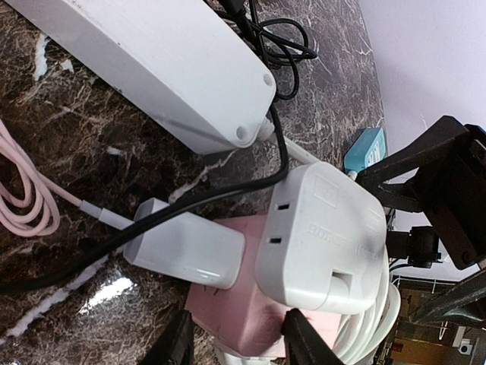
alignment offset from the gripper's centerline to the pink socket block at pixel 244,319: Right: 0.0 cm, then up: 0.4 cm
